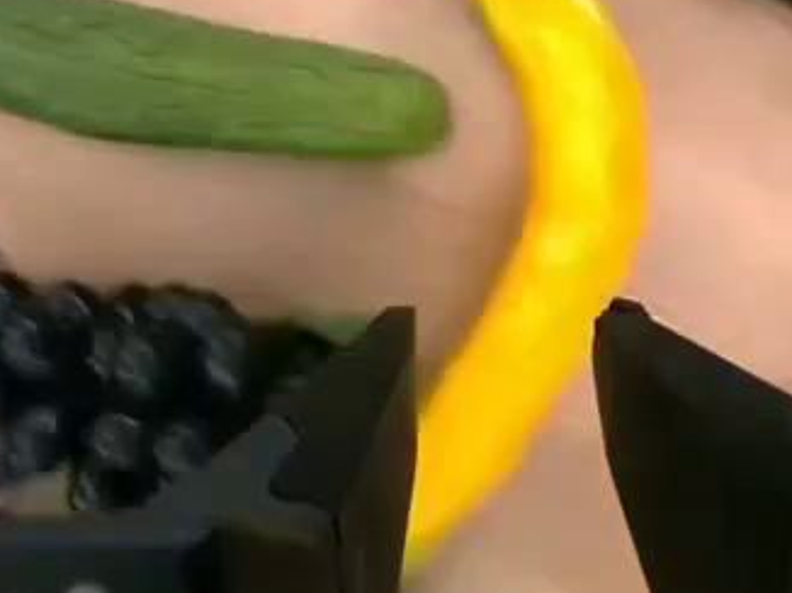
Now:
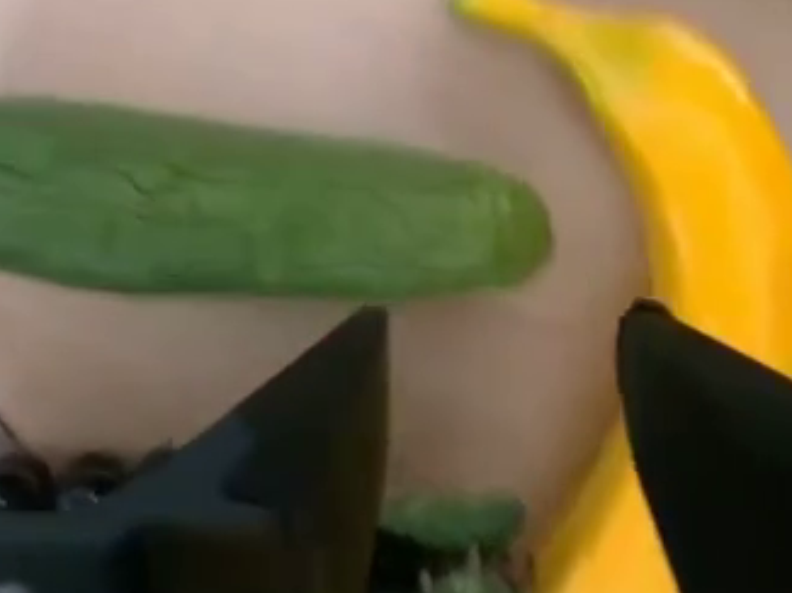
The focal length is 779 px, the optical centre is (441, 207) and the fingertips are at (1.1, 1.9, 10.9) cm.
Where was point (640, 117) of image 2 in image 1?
[528, 38]
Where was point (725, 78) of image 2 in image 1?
[592, 12]
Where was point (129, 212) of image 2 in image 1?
[127, 71]
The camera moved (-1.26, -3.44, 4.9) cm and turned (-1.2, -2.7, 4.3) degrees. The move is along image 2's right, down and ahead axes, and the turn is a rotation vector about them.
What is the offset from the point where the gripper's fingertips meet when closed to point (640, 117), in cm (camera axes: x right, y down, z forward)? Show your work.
Match in image 1: (528, 38)
Lens distortion: small
With the camera's turn undone = (528, 38) rotated by (1.2, 2.7, -4.3) degrees = (552, 12)
Shift in y = 12 − 117 = -105 px
Pixels from centre = 12 − 207 = -195 px
Depth = (focal length × move down − pixels from centre × move ahead) / shift = (779 × (-3.44) − (-195) × 4.9) / (-105) = (-2679.76 − (-955.5)) / (-105) = -1724.26 / (-105) = 16.4 cm
Right of the camera = (x − centre x) × depth / focal length = (640 − 441) × 16.4 / 779 = 4.2 cm
Down from the camera = (y − centre y) × depth / focal length = (117 − 207) × 16.4 / 779 = -1.9 cm
From the fingertips = (right, down, depth) − fingertips = (4.2, -1.9, 16.4) − (1.1, 1.9, 10.9) = (3.1, -3.8, 5.5) cm
Between the fingers? no
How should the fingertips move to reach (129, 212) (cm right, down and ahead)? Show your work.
Match in image 1: (127, 71)
Lens distortion: small
With the camera's turn undone = (127, 71) rotated by (1.2, 2.7, -4.3) degrees = (158, 79)
Shift in y = 79 − 212 = -133 px
Pixels from centre = 79 − 207 = -128 px
Depth = (focal length × move down − pixels from centre × move ahead) / shift = (779 × (-3.44) − (-128) × 4.9) / (-133) = (-2679.76 − (-627.2)) / (-133) = -2052.56 / (-133) = 15.4 cm
Right of the camera = (x − centre x) × depth / focal length = (129 − 441) × 15.4 / 779 = -6.2 cm
Down from the camera = (y − centre y) × depth / focal length = (212 − 207) × 15.4 / 779 = 0.1 cm
From the fingertips = (right, down, depth) − fingertips = (-6.2, 0.1, 15.4) − (1.1, 1.9, 10.9) = (-7.3, -1.8, 4.5) cm
Between the fingers? no
